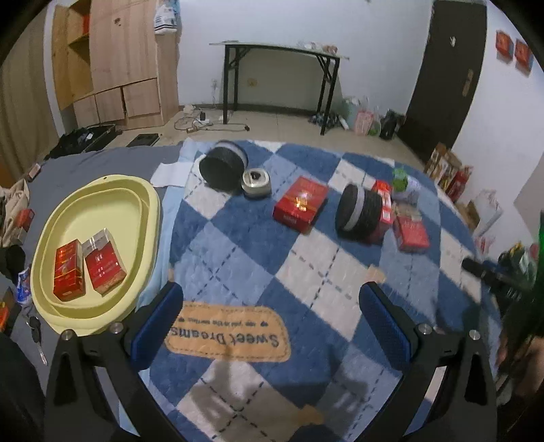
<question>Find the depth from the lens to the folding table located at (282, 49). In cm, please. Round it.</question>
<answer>The folding table located at (282, 49) sits about 116 centimetres away.</answer>
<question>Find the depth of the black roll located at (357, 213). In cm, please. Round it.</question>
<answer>The black roll located at (357, 213) sits about 26 centimetres away.</answer>
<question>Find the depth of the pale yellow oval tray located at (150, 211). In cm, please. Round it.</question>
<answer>The pale yellow oval tray located at (150, 211) sits about 26 centimetres away.</answer>
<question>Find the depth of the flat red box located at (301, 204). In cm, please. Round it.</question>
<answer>The flat red box located at (301, 204) sits about 30 centimetres away.</answer>
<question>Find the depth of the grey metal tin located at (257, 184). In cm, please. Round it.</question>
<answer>The grey metal tin located at (257, 184) sits about 31 centimetres away.</answer>
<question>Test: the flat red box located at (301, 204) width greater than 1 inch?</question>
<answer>yep</answer>
